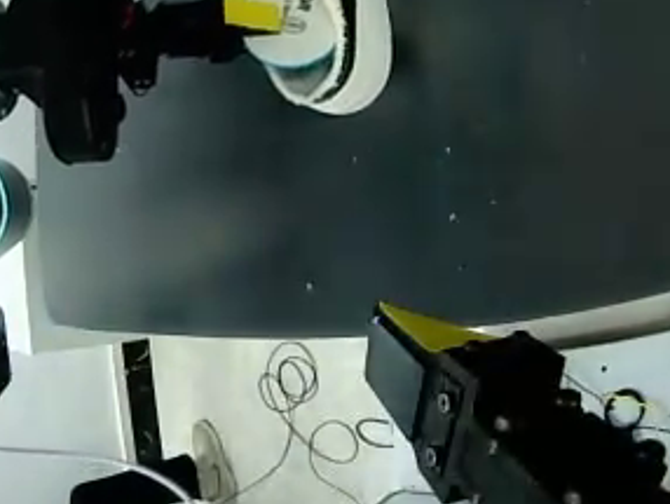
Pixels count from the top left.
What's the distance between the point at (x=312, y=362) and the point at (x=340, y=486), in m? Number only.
0.378
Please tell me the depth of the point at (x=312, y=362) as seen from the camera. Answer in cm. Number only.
132.8
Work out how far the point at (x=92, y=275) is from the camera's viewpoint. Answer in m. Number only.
0.565
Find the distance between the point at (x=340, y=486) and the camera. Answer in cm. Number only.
128.8
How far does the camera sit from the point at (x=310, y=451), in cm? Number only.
134.6
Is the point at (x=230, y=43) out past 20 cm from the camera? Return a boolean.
True
